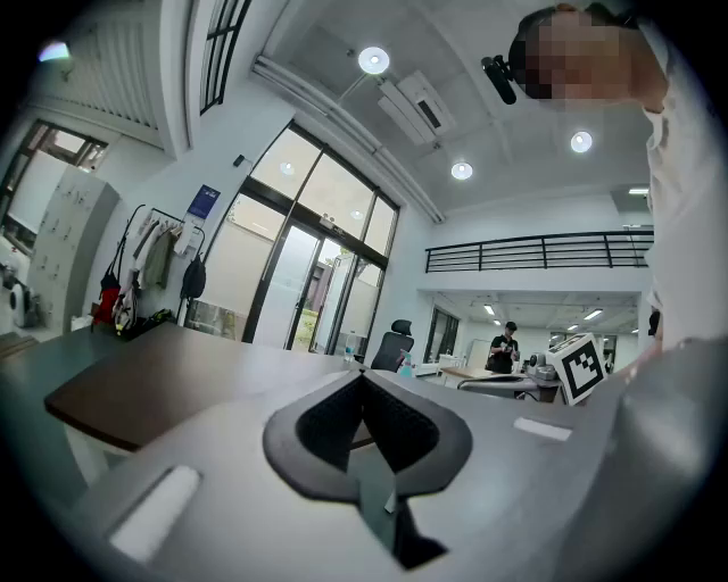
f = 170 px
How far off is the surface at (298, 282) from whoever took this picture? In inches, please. 114.5
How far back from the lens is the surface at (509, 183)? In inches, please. 129.4
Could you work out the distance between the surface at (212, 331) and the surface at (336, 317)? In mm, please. 2166
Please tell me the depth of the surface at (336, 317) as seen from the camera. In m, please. 3.373
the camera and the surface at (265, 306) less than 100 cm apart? no
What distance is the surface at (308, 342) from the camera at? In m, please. 3.340
